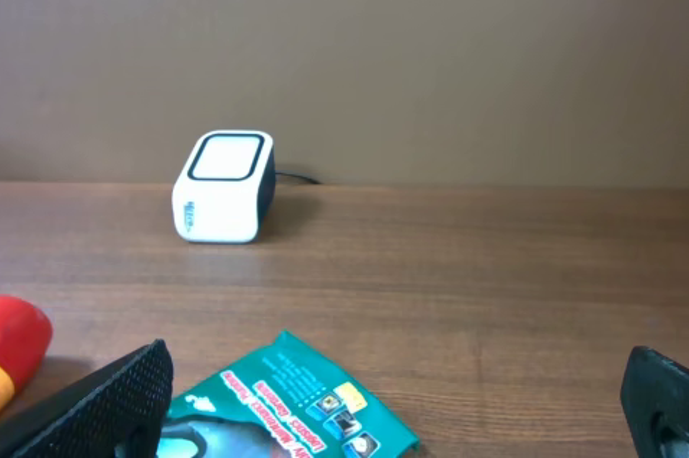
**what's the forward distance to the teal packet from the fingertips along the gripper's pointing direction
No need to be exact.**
Approximately 13 cm

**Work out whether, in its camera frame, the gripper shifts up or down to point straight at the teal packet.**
Down

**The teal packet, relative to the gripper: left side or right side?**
Left

